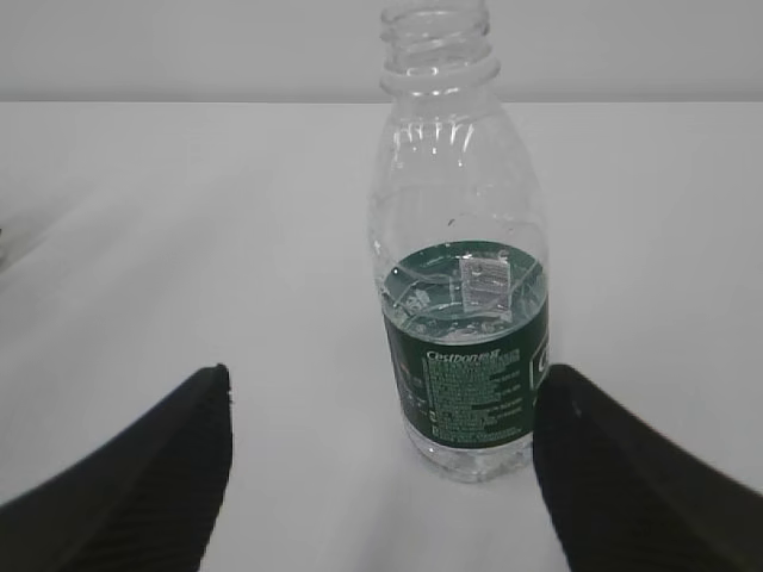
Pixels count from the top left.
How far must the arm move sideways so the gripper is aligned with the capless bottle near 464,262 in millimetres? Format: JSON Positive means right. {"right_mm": 28}
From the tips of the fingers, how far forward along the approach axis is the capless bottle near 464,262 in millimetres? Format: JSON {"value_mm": 65}
